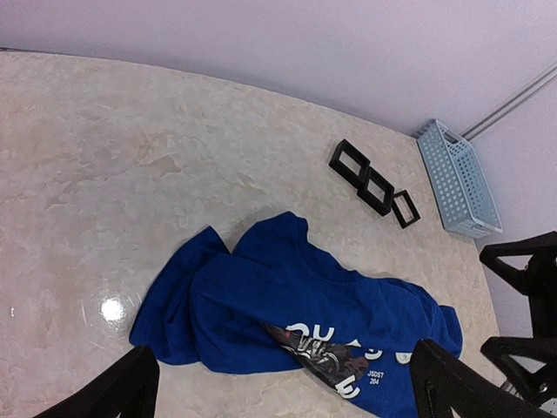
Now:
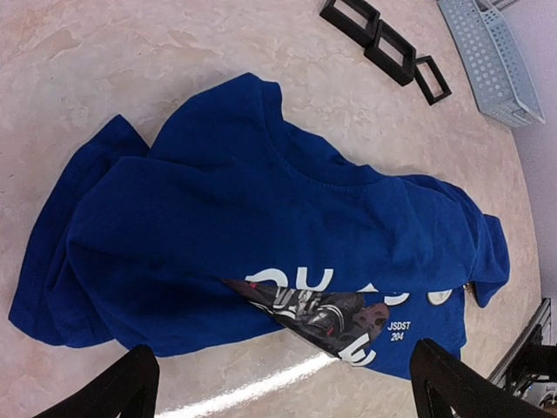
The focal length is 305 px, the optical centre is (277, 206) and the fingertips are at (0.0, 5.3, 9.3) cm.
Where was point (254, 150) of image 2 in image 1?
[291, 258]
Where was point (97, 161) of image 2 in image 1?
[198, 252]
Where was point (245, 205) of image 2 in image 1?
[288, 288]
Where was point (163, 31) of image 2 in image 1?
[233, 173]
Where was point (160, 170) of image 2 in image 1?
[245, 263]
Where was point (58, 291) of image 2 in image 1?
[175, 324]
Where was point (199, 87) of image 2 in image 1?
[256, 215]
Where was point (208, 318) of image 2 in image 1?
[259, 352]
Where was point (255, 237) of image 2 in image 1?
[293, 305]
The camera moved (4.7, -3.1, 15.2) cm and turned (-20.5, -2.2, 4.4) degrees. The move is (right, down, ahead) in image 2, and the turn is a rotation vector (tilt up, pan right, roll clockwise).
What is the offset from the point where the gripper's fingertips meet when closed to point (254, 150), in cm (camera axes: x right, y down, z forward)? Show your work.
Match in image 1: (291, 258)
Lens distortion: small
Corrected for the turn = (291, 258) rotated by (20.5, 2.2, -4.4) degrees = (303, 146)
Shift in x = 303 - 254 = 49 px
Pixels from centre = 303 - 277 = 26 px
Depth = (focal length × move right - pixels from centre × move ahead) / shift = (305 × 4.7 - 26 × 15.2) / 49 = (1433.5 - 395.2) / 49 = 1038.3 / 49 = 21.2 cm
Right of the camera = (x - centre x) × depth / focal length = (254 - 277) × 21.2 / 305 = -1.6 cm
Down from the camera = (y - centre y) × depth / focal length = (150 - 206) × 21.2 / 305 = -3.9 cm
From the fingertips = (right, down, depth) - fingertips = (-1.6, -3.9, 21.2) - (0.0, 5.3, 9.3) = (-1.6, -9.2, 11.9) cm
If I closed now, would that point be between the fingertips? no
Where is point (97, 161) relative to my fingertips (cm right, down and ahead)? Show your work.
Match in image 1: (198, 252)
Lens distortion: too large to triangulate
Depth ≈ 18.2 cm
Right of the camera ≈ -12.3 cm
Down from the camera ≈ -3.1 cm
From the fingertips = (right, down, depth) - fingertips = (-12.3, -3.1, 18.2) - (0.0, 5.3, 9.3) = (-12.3, -8.4, 8.9) cm
If I closed now, would that point be between the fingertips? no
